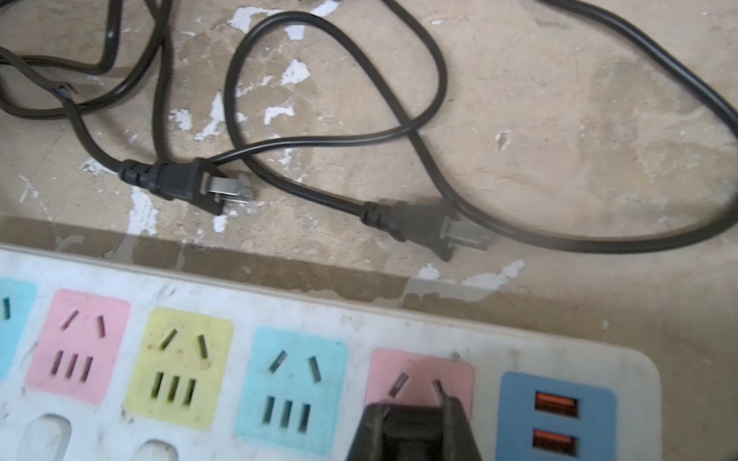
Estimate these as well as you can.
distance camera to pixel column 655, row 230: 5.1 inches
nearer the camera, the black plug at column 411, row 444 or pixel column 379, row 299: the black plug at column 411, row 444
pixel column 181, row 104 vs pixel column 522, row 232 nearer: pixel column 522, row 232
greater camera distance (pixel column 165, row 117, pixel column 433, row 55): pixel column 165, row 117
